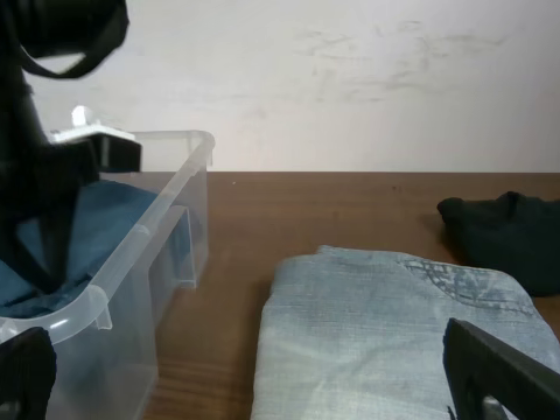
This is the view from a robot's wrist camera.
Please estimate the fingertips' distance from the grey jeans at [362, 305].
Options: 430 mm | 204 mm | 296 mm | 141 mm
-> 204 mm
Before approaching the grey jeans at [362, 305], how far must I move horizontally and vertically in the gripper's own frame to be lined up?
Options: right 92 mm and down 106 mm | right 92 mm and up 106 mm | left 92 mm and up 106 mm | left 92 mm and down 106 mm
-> right 92 mm and down 106 mm
